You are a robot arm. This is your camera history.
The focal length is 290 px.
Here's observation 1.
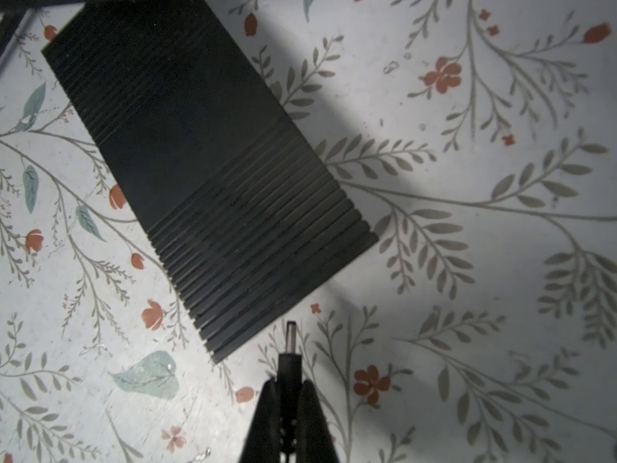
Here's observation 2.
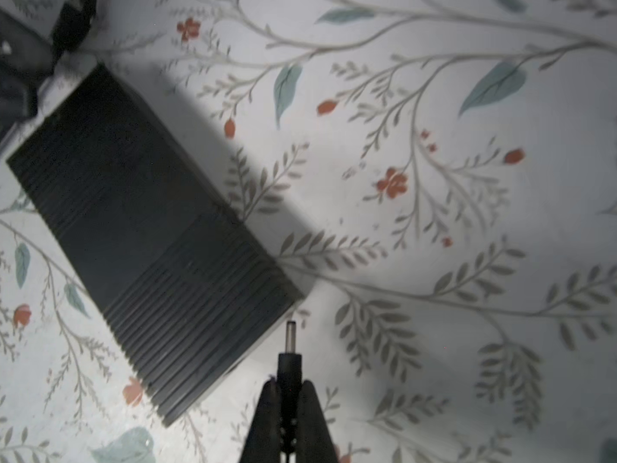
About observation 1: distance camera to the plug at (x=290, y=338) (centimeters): 9.7
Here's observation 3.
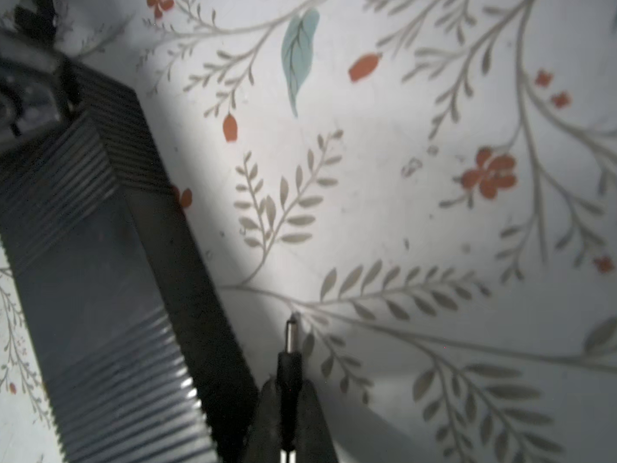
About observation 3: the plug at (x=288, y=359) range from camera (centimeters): 9.1
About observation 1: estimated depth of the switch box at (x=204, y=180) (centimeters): 9.9
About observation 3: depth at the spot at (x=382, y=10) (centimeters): 9.2
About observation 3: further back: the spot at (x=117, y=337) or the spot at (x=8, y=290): spot at (x=8, y=290)
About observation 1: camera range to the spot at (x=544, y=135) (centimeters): 11.0
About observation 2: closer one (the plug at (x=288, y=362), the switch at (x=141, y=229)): plug
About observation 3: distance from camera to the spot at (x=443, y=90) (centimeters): 8.7
